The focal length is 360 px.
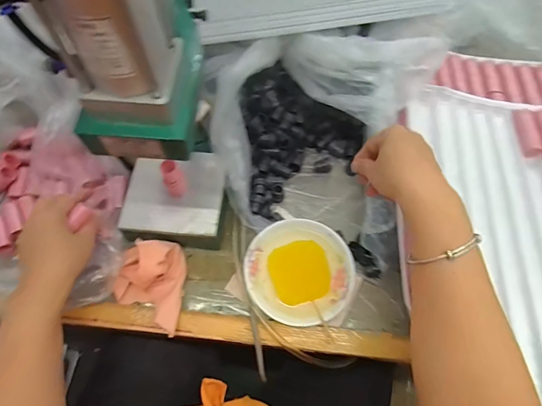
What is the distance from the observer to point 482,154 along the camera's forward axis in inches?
19.26

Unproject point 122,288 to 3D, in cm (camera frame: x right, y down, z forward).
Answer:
(-18.5, 10.6, 45.1)

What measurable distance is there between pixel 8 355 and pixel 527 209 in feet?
1.963

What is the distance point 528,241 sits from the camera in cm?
44.3

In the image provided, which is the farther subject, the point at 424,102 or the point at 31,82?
the point at 424,102

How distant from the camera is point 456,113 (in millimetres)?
513

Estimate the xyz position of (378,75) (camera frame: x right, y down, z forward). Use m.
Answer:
(0.134, -0.159, 0.453)

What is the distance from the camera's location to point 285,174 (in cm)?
53.9

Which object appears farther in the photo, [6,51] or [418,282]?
[6,51]

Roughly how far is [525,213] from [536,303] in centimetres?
11.2

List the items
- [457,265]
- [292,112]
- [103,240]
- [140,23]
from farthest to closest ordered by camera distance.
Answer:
[292,112] → [103,240] → [457,265] → [140,23]

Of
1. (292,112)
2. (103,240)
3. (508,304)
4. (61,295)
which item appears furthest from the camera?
(292,112)

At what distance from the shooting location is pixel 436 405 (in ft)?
0.967

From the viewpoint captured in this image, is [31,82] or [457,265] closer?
[457,265]

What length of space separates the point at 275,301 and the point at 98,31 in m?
0.337

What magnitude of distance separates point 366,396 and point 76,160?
0.518 meters

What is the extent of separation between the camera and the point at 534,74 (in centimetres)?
58.7

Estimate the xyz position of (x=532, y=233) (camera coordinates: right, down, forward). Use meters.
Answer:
(0.324, 0.037, 0.449)

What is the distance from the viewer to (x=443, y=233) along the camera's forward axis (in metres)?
0.309

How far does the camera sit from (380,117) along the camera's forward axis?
0.422 m

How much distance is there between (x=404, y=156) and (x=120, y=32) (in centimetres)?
25.7

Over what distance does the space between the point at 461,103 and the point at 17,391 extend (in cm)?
62.7

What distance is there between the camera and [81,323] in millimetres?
413
